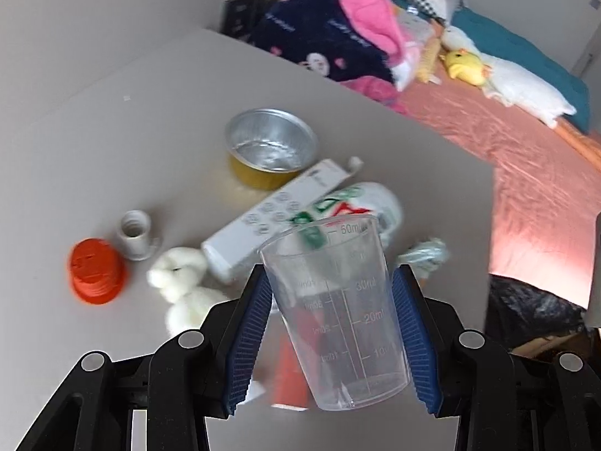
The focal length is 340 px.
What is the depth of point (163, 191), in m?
0.264
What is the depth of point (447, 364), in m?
0.072
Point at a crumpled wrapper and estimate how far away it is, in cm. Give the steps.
Position in the image: (424, 254)
Edges: (412, 246), (436, 270)
Apparent span = √((436 - 412)² + (270 - 246)²) = 34 px
Actual span ≈ 2.7 cm
Depth = focal length × actual span / apparent span = 340 × 2.7 / 34 = 27.0 cm
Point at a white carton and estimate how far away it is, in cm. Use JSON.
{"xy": [272, 223], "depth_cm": 24.5}
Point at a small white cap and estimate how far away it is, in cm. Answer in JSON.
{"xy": [136, 229], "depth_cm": 21.6}
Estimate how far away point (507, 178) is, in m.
0.993
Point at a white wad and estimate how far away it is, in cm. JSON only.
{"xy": [181, 284], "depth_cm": 19.7}
